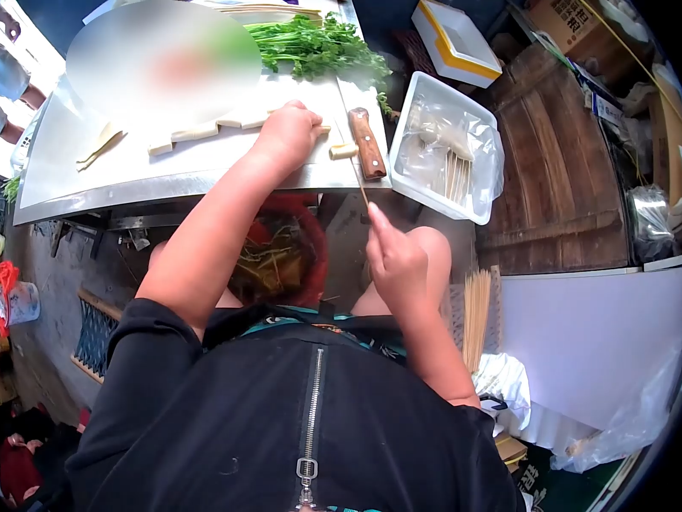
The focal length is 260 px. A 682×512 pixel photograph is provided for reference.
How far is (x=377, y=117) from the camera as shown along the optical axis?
1.246ft

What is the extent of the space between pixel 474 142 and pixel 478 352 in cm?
59.1

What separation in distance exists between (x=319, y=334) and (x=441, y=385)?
179mm

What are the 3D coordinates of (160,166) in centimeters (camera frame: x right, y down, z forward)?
(-27.7, -13.9, 31.8)

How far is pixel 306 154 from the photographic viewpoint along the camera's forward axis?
0.30 m

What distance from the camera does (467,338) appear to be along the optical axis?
0.69 m

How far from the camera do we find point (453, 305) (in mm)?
678

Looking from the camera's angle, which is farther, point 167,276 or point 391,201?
point 391,201

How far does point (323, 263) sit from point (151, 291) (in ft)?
1.37

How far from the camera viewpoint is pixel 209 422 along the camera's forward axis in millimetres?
155

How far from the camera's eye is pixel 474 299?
0.69 meters

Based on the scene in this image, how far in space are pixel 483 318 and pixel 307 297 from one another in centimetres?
52.8

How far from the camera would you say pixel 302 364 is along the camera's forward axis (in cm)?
25.9

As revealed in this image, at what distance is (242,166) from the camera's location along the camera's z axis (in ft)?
0.85

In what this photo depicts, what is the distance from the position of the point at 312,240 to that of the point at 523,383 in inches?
29.68

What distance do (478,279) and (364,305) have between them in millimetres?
399

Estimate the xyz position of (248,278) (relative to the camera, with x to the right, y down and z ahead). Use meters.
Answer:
(-0.228, 0.057, 0.622)

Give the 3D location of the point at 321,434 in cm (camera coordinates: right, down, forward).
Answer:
(-1.3, 16.4, 19.9)

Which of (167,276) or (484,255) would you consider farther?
(484,255)

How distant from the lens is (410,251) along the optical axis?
305mm
